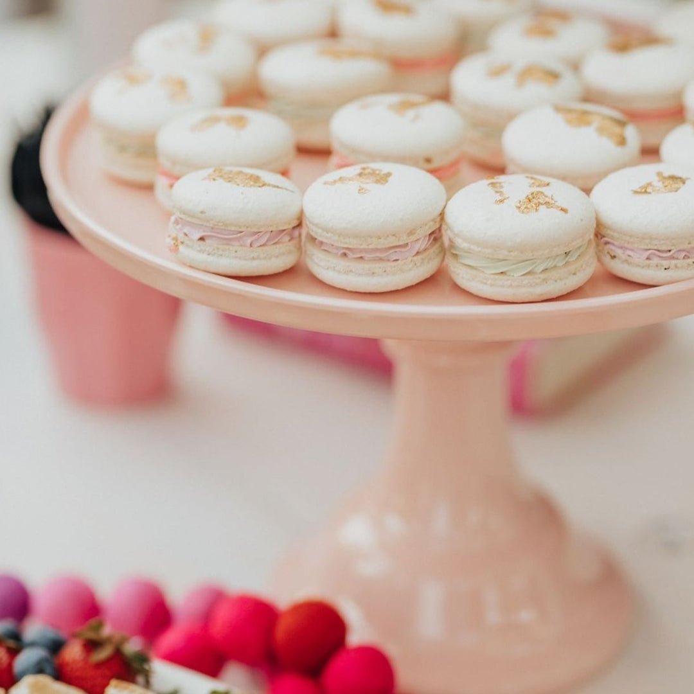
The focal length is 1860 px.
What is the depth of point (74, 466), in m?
0.772
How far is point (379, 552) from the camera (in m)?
0.668
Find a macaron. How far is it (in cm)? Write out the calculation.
Location: (520, 238)
Opposite edges: (447, 235), (592, 240)
Size in the image = sqrt((592 - 447)**2 + (240 - 235)**2) = 145 px
Actual size ~ 4.2 cm
Distance = focal length * actual size / size in the image = 1860 * 4.2 / 145 = 53.9 cm
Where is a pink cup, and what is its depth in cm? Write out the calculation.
Location: (100, 323)
Opposite edges: (27, 219), (154, 398)
Size in the image = sqrt((154 - 27)**2 + (398 - 219)**2) = 219 px
Actual size ~ 9.3 cm
Distance = focal length * actual size / size in the image = 1860 * 9.3 / 219 = 79.0 cm
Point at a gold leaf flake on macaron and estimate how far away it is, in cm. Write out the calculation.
Location: (241, 179)
Opposite edges: (209, 173), (292, 191)
Size in the image = sqrt((292 - 209)**2 + (191 - 173)**2) = 85 px
Actual size ~ 2.5 cm
Distance = focal length * actual size / size in the image = 1860 * 2.5 / 85 = 54.7 cm
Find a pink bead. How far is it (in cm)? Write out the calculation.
Location: (189, 649)
Opposite edges: (160, 635), (223, 664)
Size in the image = sqrt((223 - 160)**2 + (664 - 635)**2) = 69 px
Actual size ~ 2.3 cm
Distance = focal length * actual size / size in the image = 1860 * 2.3 / 69 = 62.0 cm
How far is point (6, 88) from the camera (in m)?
1.060
